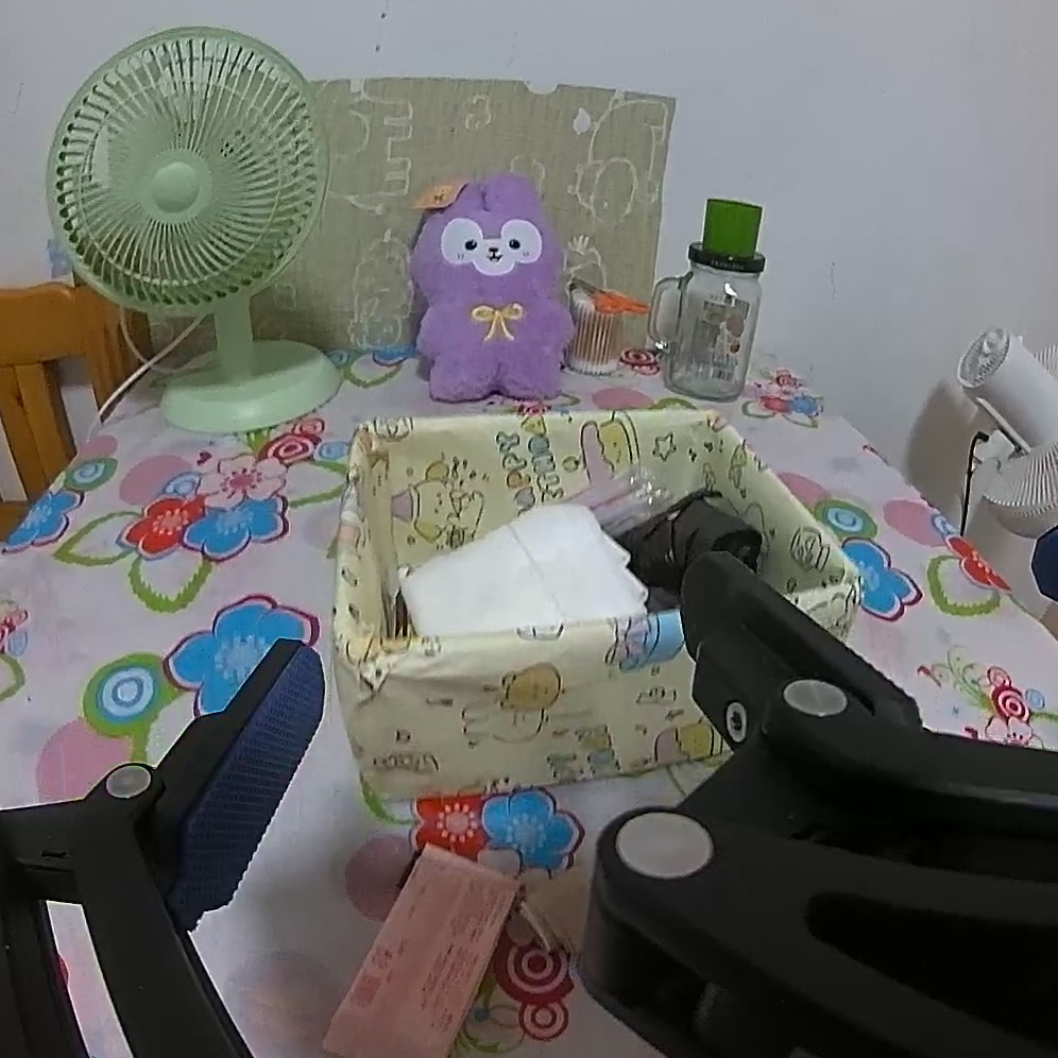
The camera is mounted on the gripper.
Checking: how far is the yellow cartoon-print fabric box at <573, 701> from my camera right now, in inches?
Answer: About 8.4in.
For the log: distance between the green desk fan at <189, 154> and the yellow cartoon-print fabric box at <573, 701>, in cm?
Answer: About 39.9cm.
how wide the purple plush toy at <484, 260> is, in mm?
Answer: 122mm or so.
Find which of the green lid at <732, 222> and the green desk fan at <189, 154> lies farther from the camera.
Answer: The green lid is further.
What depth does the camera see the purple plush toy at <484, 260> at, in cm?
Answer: The depth is 54.7cm.
